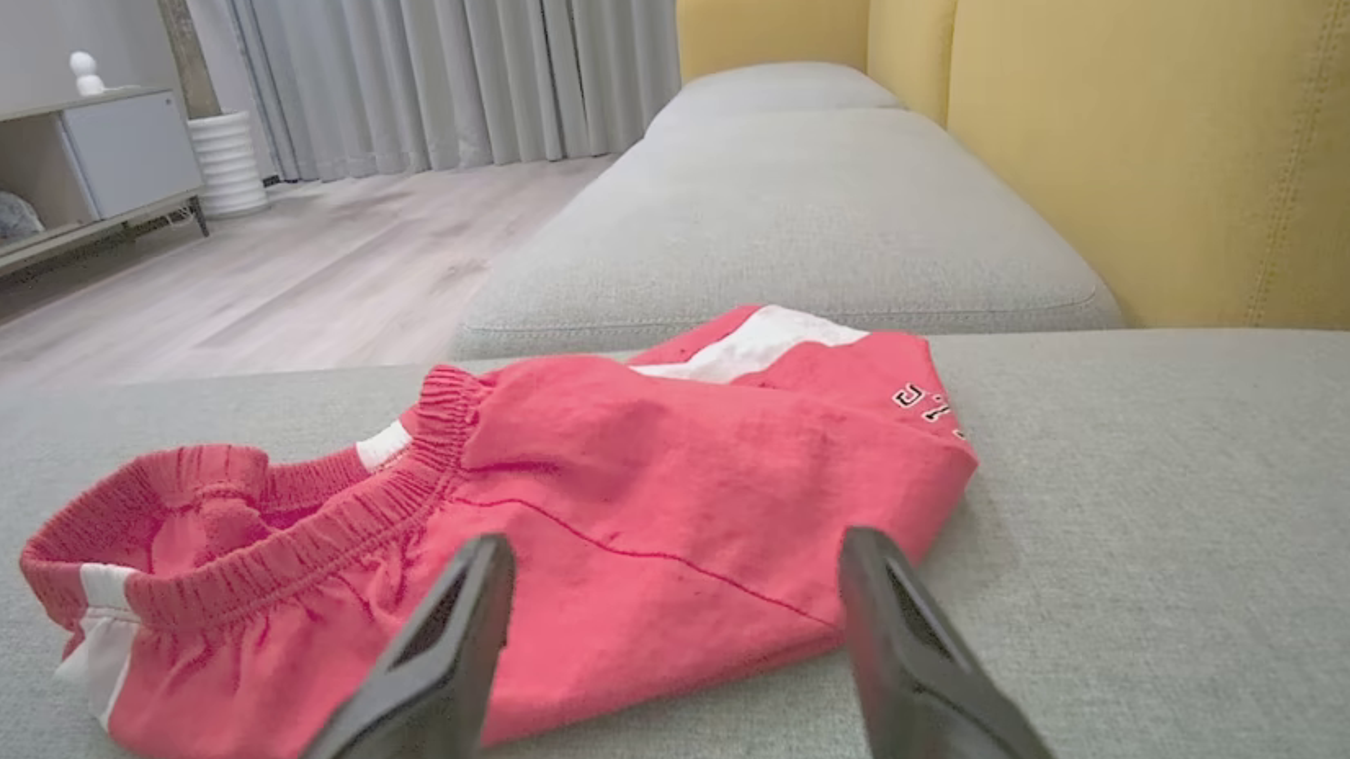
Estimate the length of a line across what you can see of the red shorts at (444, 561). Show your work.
Real size ≈ 28.8 cm
Edges: (58, 669), (955, 420)
Size in the image = sqrt((955 - 58)^2 + (669 - 420)^2) = 931 px
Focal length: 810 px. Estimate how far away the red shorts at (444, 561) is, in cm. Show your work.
Distance = focal length * real size / size in the image = 810 * 28.8 / 931 = 25.1 cm
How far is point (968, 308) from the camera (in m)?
0.601
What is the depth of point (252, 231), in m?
2.824
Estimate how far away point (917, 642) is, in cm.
8.4
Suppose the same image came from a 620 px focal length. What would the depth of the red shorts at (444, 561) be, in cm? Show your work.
Distance = focal length * real size / size in the image = 620 * 28.8 / 931 = 19.2 cm
